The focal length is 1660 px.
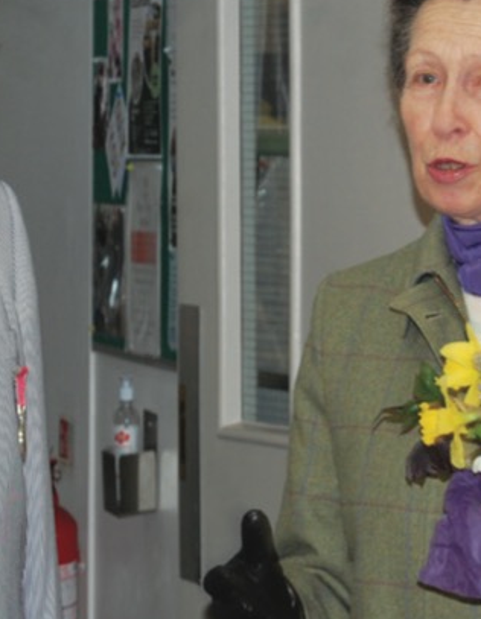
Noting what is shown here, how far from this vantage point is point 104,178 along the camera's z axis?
12.7 ft

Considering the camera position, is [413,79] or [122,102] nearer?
[413,79]

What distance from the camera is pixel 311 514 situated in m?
2.07

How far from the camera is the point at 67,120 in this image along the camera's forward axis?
405 centimetres

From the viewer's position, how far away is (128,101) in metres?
3.71

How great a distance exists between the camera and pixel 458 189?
1967mm

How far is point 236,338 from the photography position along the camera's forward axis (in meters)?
2.83

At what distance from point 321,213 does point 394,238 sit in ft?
0.54

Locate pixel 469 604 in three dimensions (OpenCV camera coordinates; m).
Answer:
(0.27, 0.35, 1.95)

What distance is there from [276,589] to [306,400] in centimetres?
28

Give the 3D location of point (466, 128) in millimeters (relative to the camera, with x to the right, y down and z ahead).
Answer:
(267, -214, 1964)

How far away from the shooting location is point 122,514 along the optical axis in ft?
11.8

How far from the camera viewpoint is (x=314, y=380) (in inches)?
82.9

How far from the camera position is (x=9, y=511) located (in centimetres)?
203

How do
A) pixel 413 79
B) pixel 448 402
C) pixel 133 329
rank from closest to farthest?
pixel 448 402 → pixel 413 79 → pixel 133 329

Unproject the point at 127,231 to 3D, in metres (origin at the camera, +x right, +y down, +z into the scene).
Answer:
(-0.26, -0.18, 3.76)

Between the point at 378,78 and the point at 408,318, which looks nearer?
the point at 408,318

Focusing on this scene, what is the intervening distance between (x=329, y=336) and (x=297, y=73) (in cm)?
68

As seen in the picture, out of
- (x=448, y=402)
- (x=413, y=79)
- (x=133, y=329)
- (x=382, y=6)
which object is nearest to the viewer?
(x=448, y=402)

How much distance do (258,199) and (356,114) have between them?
315 mm

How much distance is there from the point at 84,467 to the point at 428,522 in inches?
82.8

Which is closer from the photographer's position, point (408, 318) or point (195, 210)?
point (408, 318)

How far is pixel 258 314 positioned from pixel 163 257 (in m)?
0.80
